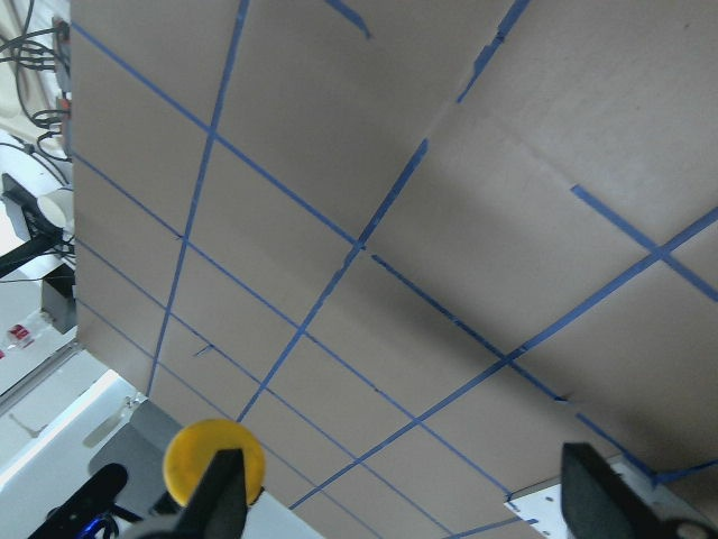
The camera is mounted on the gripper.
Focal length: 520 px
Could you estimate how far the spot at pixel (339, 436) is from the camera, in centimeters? 100.0 centimeters.
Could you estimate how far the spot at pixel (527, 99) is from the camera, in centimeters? 46.5 centimeters.
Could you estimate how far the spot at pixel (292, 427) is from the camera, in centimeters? 107.6 centimeters.
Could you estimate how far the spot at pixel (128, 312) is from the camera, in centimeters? 112.7 centimeters.
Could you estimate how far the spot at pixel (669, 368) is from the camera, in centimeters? 56.0 centimeters.
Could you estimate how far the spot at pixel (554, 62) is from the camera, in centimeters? 43.7 centimeters.
